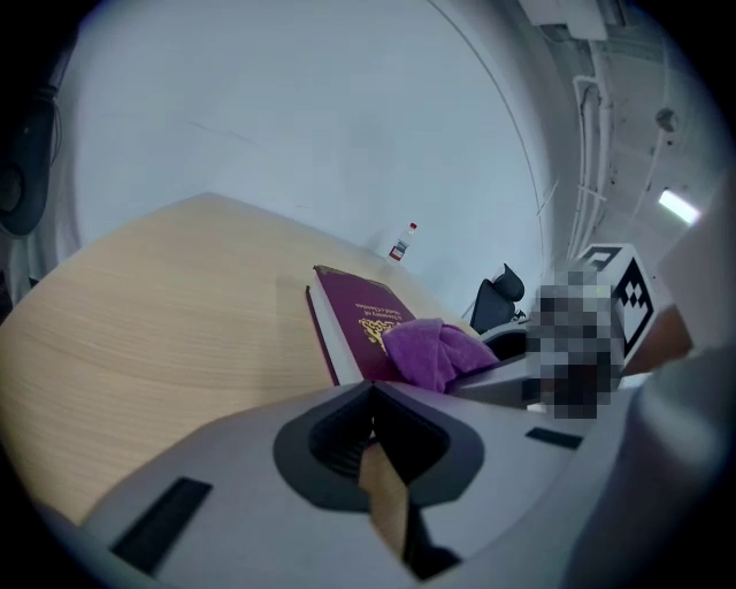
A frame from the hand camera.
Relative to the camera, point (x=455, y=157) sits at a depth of 0.752 m.
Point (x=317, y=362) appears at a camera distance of 0.160 m.
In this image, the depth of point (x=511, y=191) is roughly 1.060 m.
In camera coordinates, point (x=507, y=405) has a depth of 0.097 m.
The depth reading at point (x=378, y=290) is 0.287 m.
